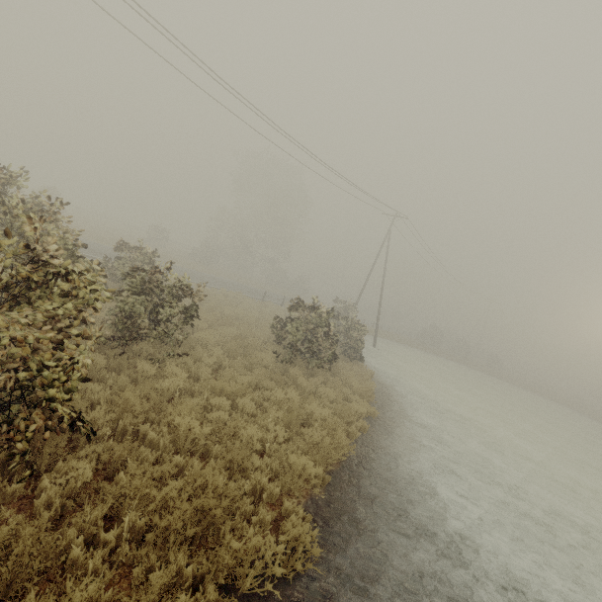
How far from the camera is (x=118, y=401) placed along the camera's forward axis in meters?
5.69

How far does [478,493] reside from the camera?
8740 mm

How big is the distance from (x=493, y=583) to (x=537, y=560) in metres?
2.11

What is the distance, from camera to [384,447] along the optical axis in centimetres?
918

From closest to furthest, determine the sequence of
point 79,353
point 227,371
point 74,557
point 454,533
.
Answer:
1. point 74,557
2. point 79,353
3. point 454,533
4. point 227,371

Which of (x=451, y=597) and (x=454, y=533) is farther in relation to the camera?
(x=454, y=533)

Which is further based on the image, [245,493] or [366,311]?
[366,311]

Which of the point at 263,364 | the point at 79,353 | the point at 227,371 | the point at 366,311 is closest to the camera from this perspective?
the point at 79,353

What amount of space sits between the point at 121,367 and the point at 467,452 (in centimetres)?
1174

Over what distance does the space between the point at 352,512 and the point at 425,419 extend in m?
8.59

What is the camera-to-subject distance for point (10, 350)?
13.3ft

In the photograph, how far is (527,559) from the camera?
6.69 m

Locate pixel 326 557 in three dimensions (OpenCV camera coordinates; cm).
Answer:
(39, 383, 479)

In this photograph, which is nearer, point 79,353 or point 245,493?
point 79,353

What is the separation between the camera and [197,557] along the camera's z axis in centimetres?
394

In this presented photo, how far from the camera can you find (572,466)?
51.5 feet

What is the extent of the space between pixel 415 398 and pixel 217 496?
532 inches

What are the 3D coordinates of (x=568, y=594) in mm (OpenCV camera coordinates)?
(5212, 5707, 6138)

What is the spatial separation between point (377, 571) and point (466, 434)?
420 inches

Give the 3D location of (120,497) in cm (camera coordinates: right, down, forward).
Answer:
(-245, 267, 439)

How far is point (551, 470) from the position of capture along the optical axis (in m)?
13.6
